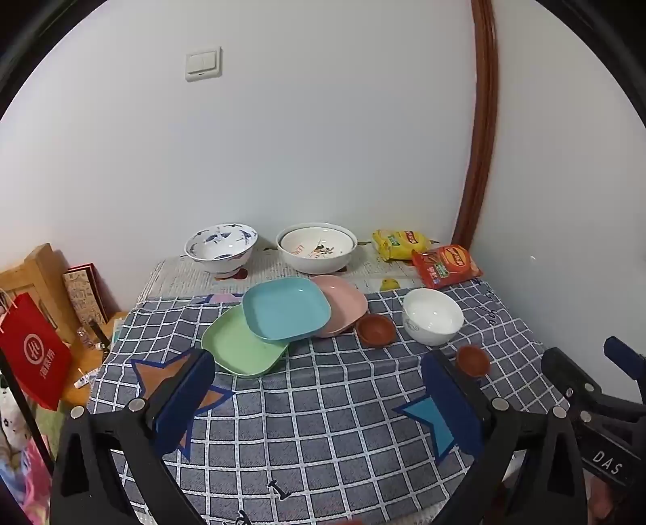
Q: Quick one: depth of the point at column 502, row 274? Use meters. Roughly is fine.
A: Roughly 0.63 meters.
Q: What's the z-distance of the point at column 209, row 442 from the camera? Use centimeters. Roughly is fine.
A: Maybe 26 centimeters.
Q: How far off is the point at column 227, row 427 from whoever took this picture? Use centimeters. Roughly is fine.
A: The point at column 227, row 427 sits about 29 centimeters away.
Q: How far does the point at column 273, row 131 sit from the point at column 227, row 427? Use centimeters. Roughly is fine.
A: That's roughly 62 centimeters.
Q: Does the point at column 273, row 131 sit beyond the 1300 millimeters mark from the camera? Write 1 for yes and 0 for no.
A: 0
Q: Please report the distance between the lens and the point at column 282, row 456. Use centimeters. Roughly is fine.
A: Close to 26 centimeters.
